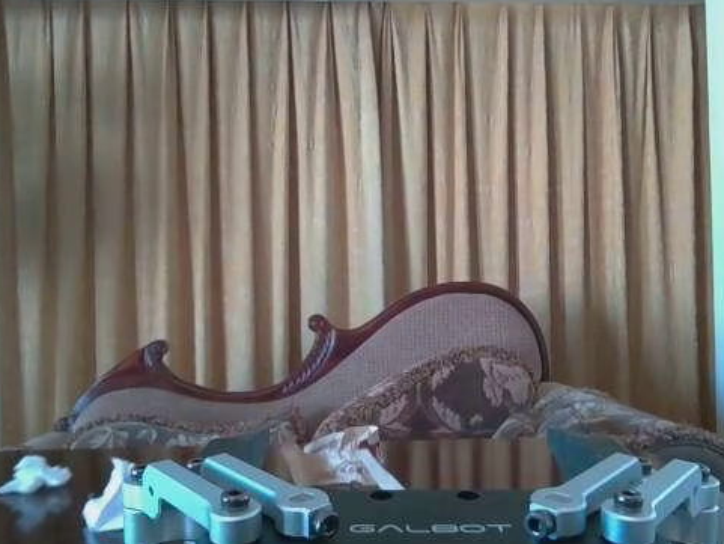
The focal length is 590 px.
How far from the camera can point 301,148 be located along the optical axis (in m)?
2.639

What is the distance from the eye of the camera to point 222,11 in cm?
266.2

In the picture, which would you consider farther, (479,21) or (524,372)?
(479,21)

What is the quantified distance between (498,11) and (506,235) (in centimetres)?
102.9

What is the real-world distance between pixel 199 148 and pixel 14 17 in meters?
0.970

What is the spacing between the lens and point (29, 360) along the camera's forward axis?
2.573 meters

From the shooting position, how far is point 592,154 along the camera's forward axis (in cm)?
271.5

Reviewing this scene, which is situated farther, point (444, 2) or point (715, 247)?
point (444, 2)

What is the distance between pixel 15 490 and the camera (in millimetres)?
667

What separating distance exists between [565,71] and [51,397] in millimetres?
2726

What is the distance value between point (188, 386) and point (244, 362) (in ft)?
1.739

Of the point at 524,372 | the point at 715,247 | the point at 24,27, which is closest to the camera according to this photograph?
the point at 524,372

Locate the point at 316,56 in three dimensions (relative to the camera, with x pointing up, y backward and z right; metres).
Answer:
(0.947, -2.649, -0.197)

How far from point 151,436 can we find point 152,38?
5.829 ft

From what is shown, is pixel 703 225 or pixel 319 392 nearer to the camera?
pixel 319 392

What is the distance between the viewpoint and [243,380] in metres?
2.536

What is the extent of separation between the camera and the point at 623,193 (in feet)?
8.788

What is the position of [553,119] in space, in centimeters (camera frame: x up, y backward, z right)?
(70.1, -272.0, 88.3)

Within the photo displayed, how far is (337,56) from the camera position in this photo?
104.37 inches

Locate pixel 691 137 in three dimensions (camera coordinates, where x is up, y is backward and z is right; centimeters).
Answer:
(61.5, -266.7, 151.2)

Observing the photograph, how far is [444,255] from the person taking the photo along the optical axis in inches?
105.02

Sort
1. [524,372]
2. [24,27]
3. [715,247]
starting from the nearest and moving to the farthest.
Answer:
[524,372], [715,247], [24,27]

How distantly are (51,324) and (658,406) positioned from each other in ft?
8.983
